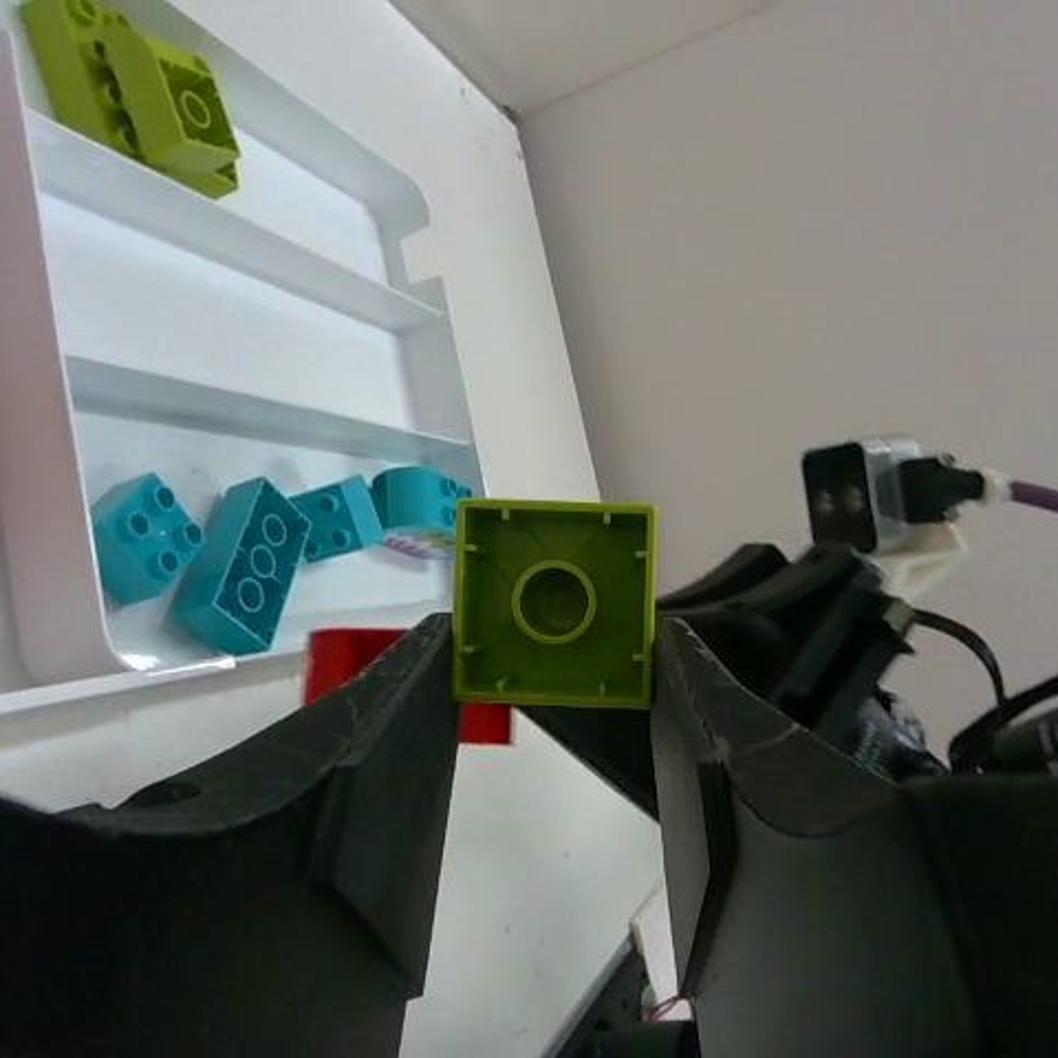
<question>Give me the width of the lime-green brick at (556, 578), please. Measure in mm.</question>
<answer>It's about 31 mm across.</answer>
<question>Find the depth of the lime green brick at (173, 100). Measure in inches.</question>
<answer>12.1 in from the camera.</answer>
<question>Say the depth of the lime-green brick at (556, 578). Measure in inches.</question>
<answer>5.5 in or so.</answer>
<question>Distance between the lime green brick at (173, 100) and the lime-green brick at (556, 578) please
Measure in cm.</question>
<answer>My estimate is 27.7 cm.</answer>
